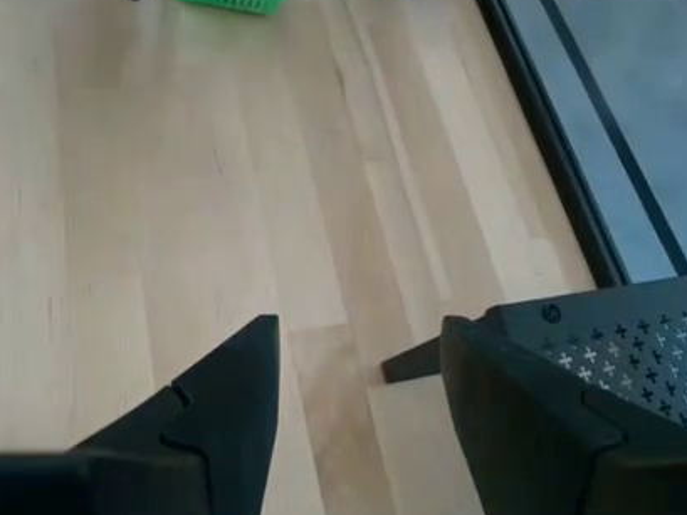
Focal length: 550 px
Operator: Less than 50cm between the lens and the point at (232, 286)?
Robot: yes
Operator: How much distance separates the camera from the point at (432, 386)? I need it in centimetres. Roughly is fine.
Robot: approx. 41cm
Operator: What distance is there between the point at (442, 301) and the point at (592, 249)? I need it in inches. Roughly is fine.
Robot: approx. 6in
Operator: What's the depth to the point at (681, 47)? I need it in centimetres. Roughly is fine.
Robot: approx. 229cm
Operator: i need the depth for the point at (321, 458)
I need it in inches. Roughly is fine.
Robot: approx. 14in
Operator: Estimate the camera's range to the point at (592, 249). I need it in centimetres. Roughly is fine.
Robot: approx. 50cm
